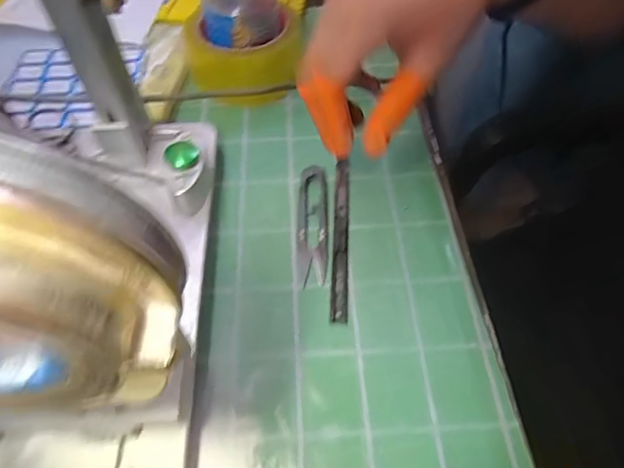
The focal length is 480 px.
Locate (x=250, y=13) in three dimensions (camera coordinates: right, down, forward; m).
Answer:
(-0.049, -0.176, 0.384)

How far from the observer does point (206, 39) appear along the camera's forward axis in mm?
411

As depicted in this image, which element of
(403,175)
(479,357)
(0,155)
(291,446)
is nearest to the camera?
(0,155)

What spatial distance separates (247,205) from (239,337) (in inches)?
4.29

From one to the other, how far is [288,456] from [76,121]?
0.32 metres

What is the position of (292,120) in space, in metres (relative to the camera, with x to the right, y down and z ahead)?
(-0.017, -0.100, 0.421)

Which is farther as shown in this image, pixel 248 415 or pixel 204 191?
pixel 204 191

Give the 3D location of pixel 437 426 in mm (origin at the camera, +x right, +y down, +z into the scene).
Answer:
(71, 109, 272)

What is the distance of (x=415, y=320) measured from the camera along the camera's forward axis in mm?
309

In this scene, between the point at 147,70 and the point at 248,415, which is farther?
the point at 147,70

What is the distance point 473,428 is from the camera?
0.891 ft

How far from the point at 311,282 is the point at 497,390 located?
0.13 m

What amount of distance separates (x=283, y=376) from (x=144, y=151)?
0.664ft

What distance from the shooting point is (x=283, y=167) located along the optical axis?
1.282 feet

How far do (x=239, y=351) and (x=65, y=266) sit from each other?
179 millimetres

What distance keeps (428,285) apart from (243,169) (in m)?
0.17

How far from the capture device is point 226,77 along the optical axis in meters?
0.42

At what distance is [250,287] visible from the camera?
0.33 meters

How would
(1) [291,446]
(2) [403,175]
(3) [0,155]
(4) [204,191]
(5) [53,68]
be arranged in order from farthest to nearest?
(5) [53,68]
(2) [403,175]
(4) [204,191]
(1) [291,446]
(3) [0,155]

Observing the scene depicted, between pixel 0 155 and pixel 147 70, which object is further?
pixel 147 70

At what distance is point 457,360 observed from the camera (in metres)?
0.29

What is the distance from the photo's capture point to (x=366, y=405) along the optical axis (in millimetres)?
281

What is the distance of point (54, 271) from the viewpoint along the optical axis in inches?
5.12
